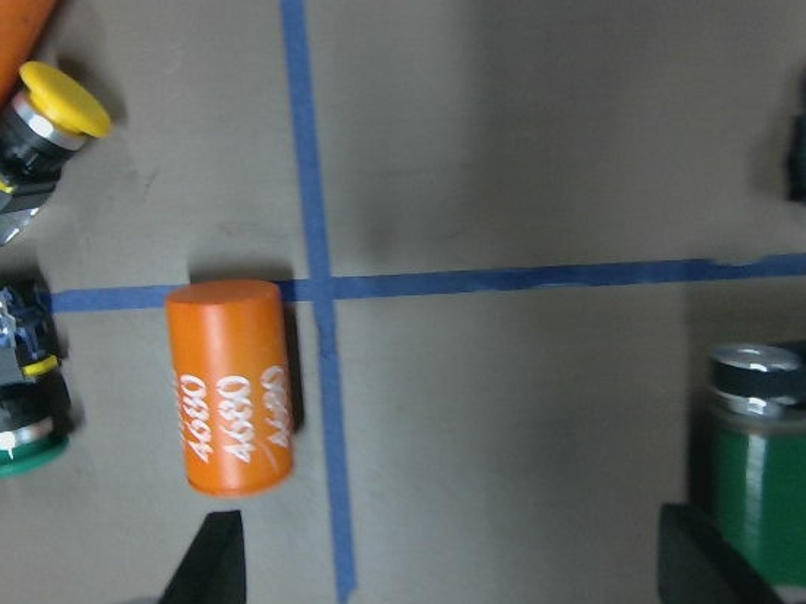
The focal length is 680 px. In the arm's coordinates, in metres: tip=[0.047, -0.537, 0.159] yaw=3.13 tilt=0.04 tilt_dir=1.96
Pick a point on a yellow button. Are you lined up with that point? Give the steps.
Yellow button: pixel (56, 94)
Going straight down, the gripper lands at: (417, 356)
Error right in the image ≈ -0.138 m
Error up in the image ≈ 0.115 m
Image right, in the arm's axes = (cos(yaw), sin(yaw)) = (cos(3.13), sin(3.13)) = (-1.000, 0.012)
Image up, in the arm's axes = (-sin(yaw), cos(yaw)) = (-0.012, -1.000)
Move = error right · image right + error up · image up = -0.138 · (-1.000, 0.012) + 0.115 · (-0.012, -1.000) = (0.137, -0.117) m
Target = tip + move = (0.047, -0.537) + (0.137, -0.117) = (0.184, -0.654) m
Length of the move = √(0.137² + (-0.117)²) = 0.180 m
Lined up (within 0.02 m)? 0.180 ≥ 0.02, so no
